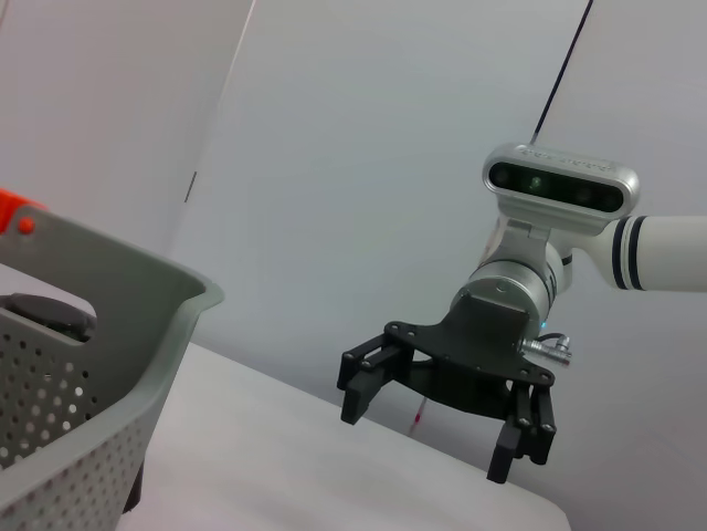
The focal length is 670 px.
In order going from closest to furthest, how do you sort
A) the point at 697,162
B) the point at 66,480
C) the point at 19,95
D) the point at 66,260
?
the point at 66,480 → the point at 66,260 → the point at 19,95 → the point at 697,162

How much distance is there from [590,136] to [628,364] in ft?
0.901

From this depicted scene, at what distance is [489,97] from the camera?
81.8 centimetres

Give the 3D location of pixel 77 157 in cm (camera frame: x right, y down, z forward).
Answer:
(-25.6, -10.7, 64.7)

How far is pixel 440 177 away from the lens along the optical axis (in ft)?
2.733

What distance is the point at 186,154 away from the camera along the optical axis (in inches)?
33.47

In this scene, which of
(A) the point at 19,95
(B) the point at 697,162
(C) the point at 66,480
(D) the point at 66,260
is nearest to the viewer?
(C) the point at 66,480

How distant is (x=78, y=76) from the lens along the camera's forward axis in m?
0.607

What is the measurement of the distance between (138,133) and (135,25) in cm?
11.6

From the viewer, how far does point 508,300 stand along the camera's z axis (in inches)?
16.17

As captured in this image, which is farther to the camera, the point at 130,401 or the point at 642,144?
the point at 642,144

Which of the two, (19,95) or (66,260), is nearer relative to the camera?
(66,260)

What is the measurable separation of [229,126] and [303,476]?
468mm

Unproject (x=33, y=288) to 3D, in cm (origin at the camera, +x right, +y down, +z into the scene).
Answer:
(-29.7, 1.7, 64.7)

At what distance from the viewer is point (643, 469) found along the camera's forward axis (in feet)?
2.661

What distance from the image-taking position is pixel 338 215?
0.856 meters

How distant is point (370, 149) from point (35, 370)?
0.552 m

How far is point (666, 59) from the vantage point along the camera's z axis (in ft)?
2.580

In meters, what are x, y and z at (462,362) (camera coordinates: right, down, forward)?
(0.064, 0.051, 0.374)

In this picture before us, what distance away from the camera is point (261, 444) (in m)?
0.642

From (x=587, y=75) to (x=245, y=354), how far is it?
545mm

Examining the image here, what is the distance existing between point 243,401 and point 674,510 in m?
0.526

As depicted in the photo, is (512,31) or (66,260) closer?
(66,260)
